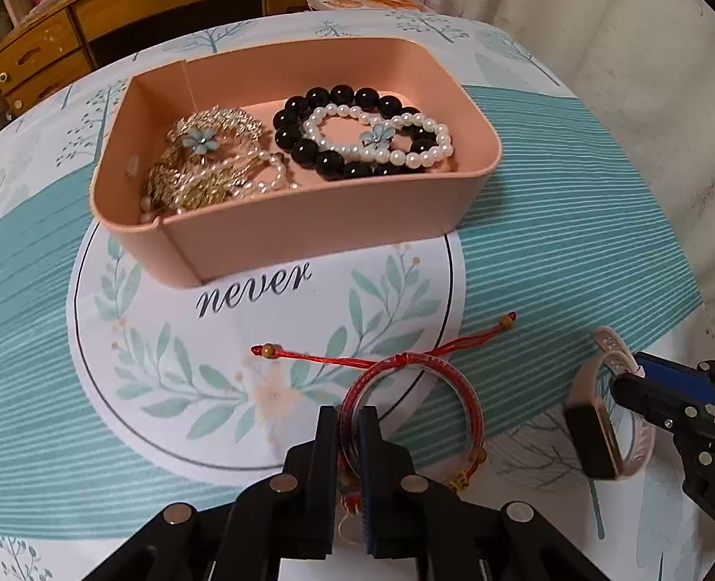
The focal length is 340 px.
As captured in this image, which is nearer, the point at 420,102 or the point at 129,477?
the point at 129,477

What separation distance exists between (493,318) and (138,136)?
0.20 m

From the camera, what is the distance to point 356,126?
189 mm

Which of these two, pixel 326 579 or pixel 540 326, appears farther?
pixel 540 326

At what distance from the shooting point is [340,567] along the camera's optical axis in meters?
0.10

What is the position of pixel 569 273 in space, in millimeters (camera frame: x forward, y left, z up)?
(167, -120, 13)

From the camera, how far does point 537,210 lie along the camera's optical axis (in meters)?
0.18

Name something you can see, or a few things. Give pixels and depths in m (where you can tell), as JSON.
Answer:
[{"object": "pink box", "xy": [321, 227], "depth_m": 0.133}, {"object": "red bracelet", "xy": [414, 404]}]

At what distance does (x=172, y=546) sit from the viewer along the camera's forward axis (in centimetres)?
4.5

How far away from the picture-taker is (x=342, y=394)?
5.09 inches

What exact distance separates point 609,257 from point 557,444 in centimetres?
12.8

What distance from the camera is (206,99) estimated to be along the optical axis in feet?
0.58

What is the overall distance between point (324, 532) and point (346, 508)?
5.9 centimetres

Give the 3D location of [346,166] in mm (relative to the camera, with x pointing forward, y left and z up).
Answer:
(161, 5, 62)

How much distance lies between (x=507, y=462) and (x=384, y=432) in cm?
5.8

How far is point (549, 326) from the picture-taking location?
15.1cm

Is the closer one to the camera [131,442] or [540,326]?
[131,442]

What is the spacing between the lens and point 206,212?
10.3 cm
